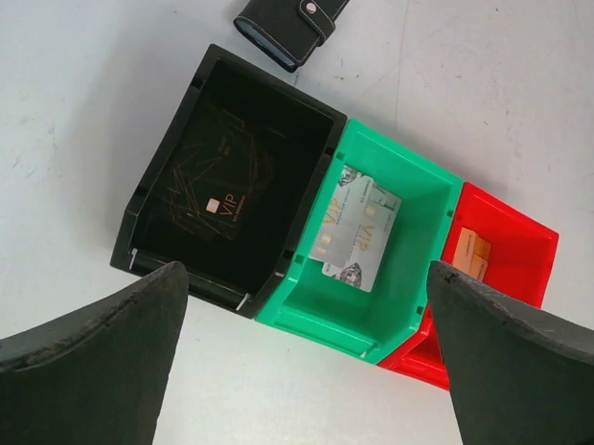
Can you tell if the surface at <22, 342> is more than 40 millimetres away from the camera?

yes

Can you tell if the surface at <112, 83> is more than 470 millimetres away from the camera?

no

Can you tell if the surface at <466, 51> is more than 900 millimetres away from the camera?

no

